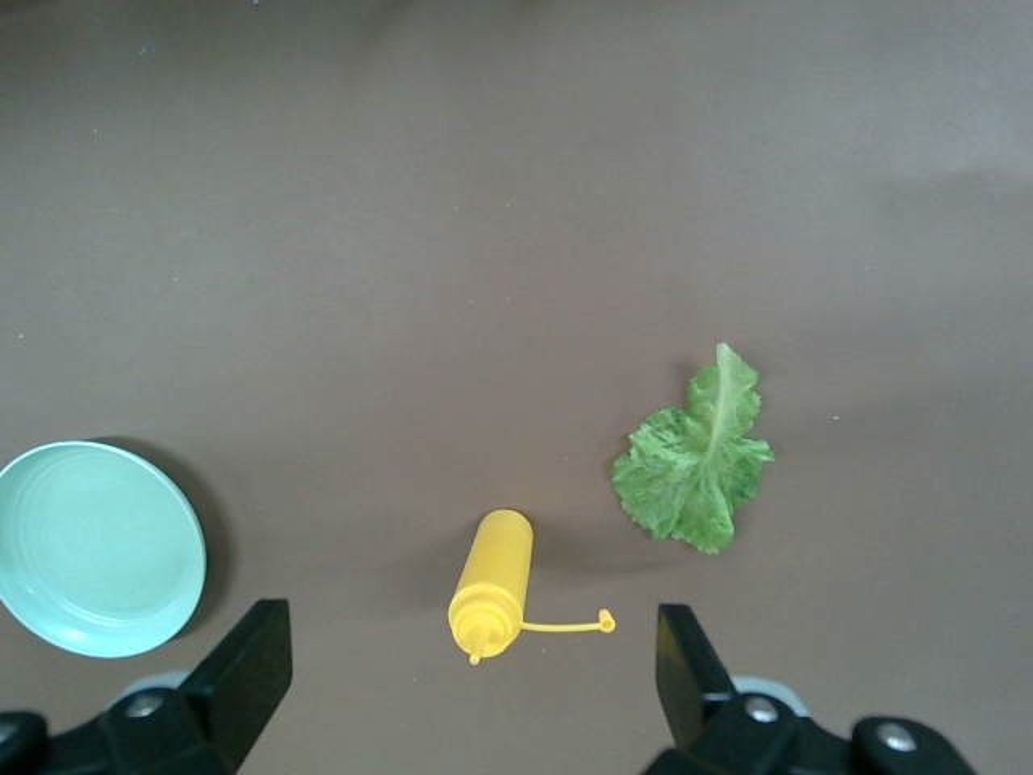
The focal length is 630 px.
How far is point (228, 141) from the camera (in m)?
0.486
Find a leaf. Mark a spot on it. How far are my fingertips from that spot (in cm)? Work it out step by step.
Where the fingertips would meet: pixel (479, 617), depth ~ 16.4 cm
Leaf: pixel (690, 469), depth ~ 49.6 cm
Ahead = object depth - fingertip depth = 49.6 - 16.4 = 33.2 cm
Right of the fingertips ~ 14.5 cm
Down from the fingertips ~ 0.3 cm
Straight-line distance = sqrt(ahead**2 + right**2 + down**2) = sqrt(33.2**2 + 14.5**2 + 0.3**2) = 36.2 cm
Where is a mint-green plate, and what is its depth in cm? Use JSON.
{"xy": [102, 541], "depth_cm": 54.8}
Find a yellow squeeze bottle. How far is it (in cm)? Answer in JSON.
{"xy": [486, 609], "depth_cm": 38.4}
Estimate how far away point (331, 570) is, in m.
0.547
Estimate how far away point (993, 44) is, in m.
0.444
